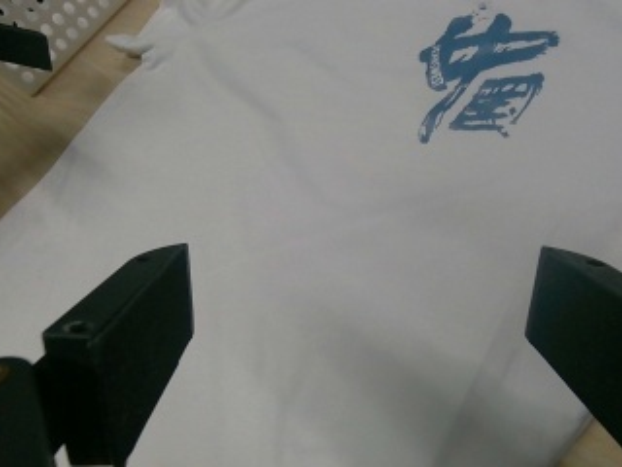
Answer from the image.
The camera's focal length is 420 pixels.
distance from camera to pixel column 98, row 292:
0.07 metres.
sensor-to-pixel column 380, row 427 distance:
0.14 metres.
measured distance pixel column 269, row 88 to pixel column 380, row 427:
0.19 metres.
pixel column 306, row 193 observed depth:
0.20 metres.
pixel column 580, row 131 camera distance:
0.16 metres.
